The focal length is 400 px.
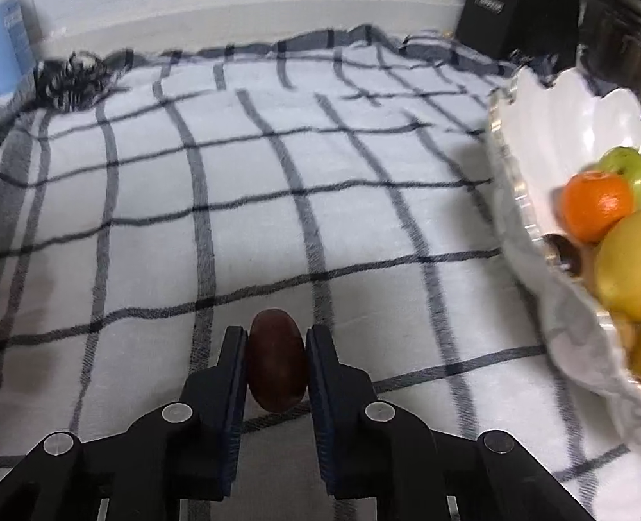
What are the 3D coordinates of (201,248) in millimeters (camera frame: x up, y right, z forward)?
(5, -58, 188)

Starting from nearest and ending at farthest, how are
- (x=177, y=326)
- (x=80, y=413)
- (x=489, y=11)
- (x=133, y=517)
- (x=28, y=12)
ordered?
(x=133, y=517) < (x=80, y=413) < (x=177, y=326) < (x=28, y=12) < (x=489, y=11)

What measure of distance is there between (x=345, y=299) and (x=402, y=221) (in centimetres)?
6.1

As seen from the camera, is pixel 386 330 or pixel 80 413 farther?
pixel 386 330

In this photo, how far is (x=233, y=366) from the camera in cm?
9.3

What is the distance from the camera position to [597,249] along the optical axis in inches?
7.18

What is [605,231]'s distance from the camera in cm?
17.6

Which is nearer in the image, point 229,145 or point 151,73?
point 229,145

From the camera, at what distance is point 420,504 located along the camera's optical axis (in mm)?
52

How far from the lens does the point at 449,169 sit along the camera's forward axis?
24.4 centimetres

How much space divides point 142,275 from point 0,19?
1.002ft

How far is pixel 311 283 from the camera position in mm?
180

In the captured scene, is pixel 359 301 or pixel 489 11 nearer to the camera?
pixel 359 301

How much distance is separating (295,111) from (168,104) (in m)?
0.099

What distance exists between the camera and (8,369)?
0.132m

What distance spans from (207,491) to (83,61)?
352 mm

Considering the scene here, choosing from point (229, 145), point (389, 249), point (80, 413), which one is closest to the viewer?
point (80, 413)

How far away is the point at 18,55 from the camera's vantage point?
26.0 centimetres

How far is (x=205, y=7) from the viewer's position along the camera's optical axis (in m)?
0.340

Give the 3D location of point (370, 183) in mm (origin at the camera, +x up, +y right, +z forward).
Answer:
(44, 30, 228)

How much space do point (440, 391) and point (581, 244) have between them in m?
0.129

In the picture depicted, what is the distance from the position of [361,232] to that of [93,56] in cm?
28.4

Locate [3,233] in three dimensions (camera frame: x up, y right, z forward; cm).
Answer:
(1.3, -19.0, 18.2)
